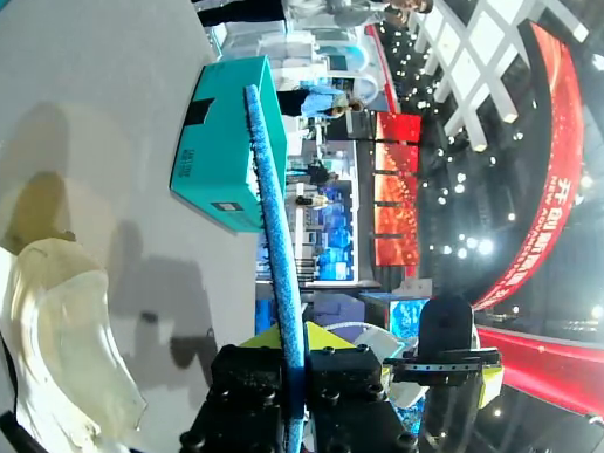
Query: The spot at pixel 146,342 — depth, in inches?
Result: ~11.1 inches
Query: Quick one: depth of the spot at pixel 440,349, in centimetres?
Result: ~21.9 centimetres
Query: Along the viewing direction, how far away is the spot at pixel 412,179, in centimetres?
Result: ~618.8 centimetres
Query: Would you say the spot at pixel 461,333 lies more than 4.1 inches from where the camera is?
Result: yes
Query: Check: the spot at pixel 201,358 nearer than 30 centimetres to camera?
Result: no
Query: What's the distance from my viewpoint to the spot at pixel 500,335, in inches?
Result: ~108.7 inches
